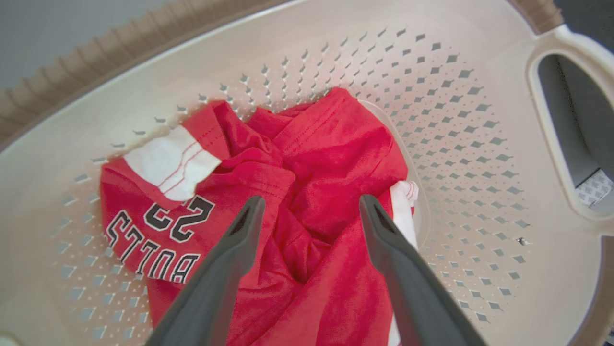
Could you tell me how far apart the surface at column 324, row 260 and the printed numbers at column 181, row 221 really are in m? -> approx. 0.104 meters
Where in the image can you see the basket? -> column 460, row 120
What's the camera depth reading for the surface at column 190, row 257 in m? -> approx. 0.152 meters
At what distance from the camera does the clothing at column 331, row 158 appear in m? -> approx. 0.192 meters
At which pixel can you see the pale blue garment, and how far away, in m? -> I don't see a pale blue garment.
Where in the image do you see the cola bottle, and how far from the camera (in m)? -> I can't spot any cola bottle.
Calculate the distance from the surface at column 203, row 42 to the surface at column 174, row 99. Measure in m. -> approx. 0.035 meters
